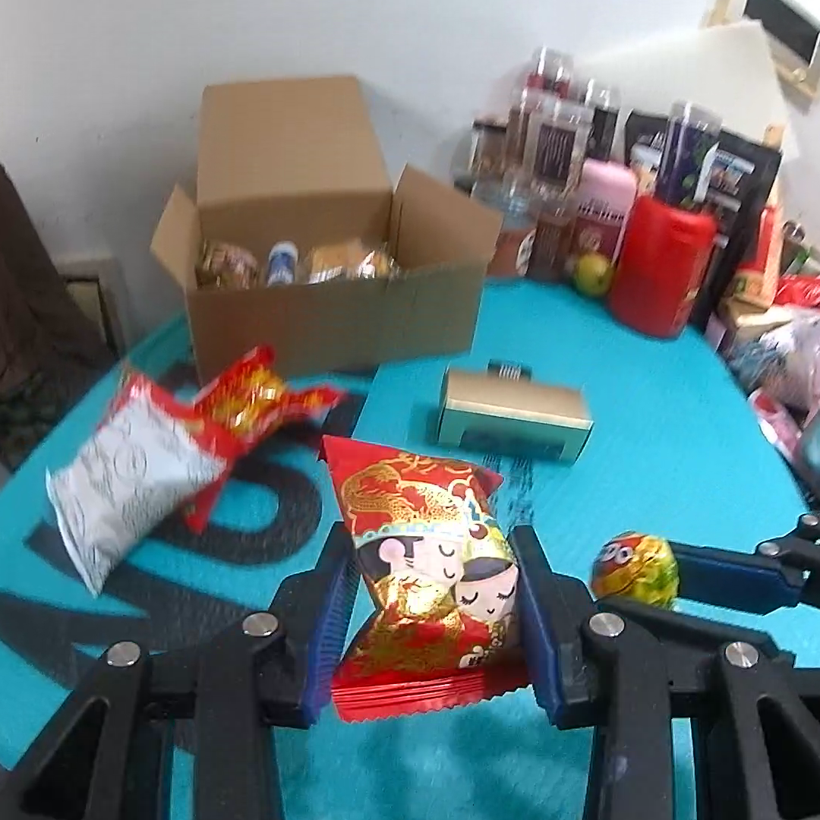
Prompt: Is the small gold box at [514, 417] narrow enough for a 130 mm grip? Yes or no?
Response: yes

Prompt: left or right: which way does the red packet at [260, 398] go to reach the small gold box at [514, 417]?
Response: right

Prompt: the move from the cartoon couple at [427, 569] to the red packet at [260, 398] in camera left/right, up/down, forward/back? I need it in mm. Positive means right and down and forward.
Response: -106, -42, 191

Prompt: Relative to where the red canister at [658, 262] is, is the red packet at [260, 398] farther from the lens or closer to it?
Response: closer

